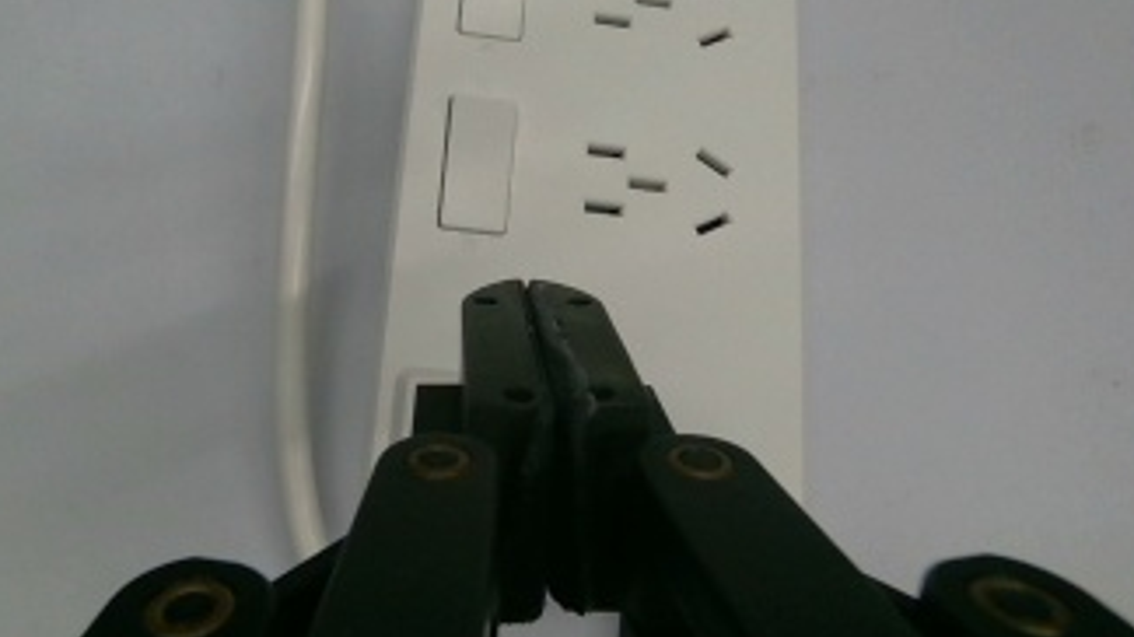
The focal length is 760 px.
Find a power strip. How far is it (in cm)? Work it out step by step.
Pixel: (747, 271)
Edge pixels: (397, 208), (799, 208)
Apparent size = 799 − 397 = 402 px
Actual size ≈ 8.5 cm
Distance = focal length × actual size / apparent size = 760 × 8.5 / 402 = 16.1 cm
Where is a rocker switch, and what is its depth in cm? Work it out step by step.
Pixel: (477, 166)
Edge pixels: (442, 161), (511, 168)
Apparent size = √((511 − 442)² + (168 − 161)²) = 69 px
Actual size ≈ 1.4 cm
Distance = focal length × actual size / apparent size = 760 × 1.4 / 69 = 15.4 cm
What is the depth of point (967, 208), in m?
0.191
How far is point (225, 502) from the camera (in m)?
0.158
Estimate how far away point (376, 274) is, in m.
0.172
